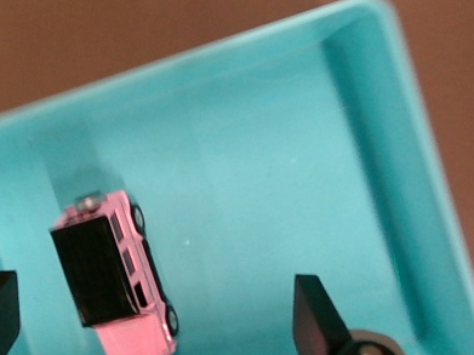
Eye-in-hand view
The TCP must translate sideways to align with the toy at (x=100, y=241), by 45 millimetres left.
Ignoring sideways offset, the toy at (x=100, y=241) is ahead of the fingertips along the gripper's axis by 127 millimetres.
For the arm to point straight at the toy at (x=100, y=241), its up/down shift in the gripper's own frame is 36 millimetres down.
